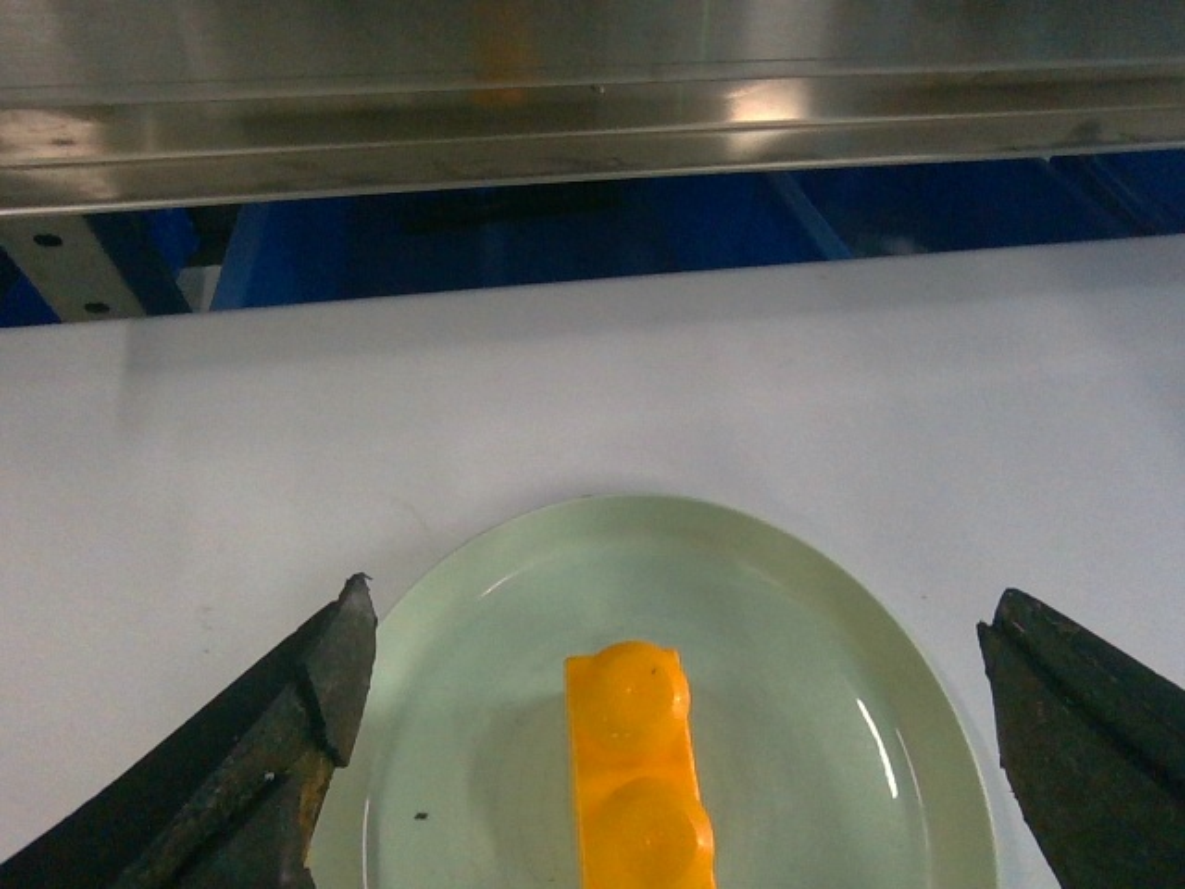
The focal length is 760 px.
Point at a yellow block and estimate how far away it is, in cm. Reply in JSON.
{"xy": [639, 767], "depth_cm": 16.9}
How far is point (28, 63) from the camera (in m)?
0.199
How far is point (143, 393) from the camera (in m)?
0.288
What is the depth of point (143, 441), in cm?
27.5
